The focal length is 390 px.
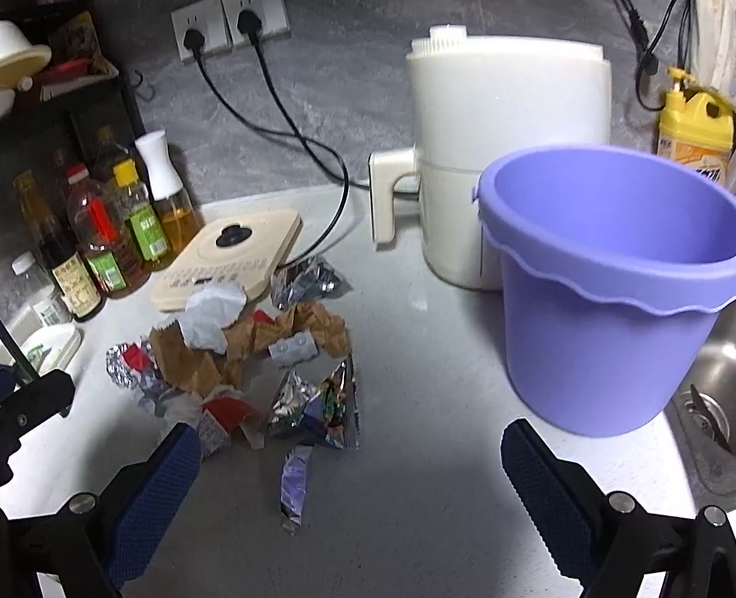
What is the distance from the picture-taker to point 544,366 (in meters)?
0.229

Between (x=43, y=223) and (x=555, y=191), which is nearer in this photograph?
(x=555, y=191)

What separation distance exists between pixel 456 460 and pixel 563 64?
1.060 ft

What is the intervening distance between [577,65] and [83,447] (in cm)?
57.7

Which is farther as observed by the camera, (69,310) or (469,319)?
(69,310)

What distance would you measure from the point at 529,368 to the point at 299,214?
0.449 m

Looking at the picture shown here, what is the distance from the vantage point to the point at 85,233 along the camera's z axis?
1.459 ft

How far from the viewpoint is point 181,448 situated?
9.1 centimetres

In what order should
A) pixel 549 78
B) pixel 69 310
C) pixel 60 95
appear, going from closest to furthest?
pixel 549 78, pixel 60 95, pixel 69 310

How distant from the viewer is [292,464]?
249 mm

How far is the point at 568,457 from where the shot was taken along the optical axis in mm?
236

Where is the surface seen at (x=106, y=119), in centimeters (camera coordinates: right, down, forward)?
(-44.1, -31.5, 49.7)

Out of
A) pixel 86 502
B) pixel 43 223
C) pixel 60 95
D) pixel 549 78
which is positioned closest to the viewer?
pixel 86 502

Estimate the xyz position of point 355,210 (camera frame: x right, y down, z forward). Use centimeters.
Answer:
(-1.9, -13.7, 58.6)

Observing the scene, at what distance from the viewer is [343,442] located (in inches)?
9.79

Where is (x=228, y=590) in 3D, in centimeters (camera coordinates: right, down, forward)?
(-9.0, 19.0, 18.7)

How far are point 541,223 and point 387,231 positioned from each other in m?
0.207

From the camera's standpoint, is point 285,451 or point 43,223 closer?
point 285,451

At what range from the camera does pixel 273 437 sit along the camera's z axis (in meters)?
0.289

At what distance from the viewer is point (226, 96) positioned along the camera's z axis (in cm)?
49.6

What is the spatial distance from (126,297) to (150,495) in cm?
54.5

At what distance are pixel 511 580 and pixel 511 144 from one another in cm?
32.1

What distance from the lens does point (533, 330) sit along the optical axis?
0.222 metres
